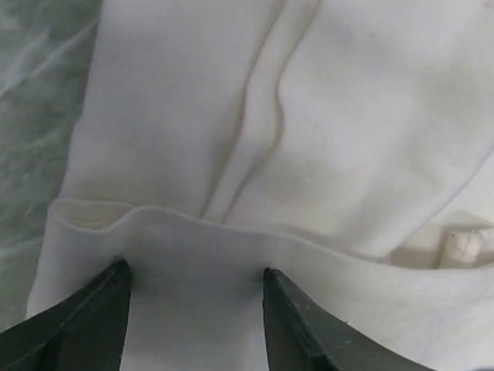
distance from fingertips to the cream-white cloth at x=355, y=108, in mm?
74
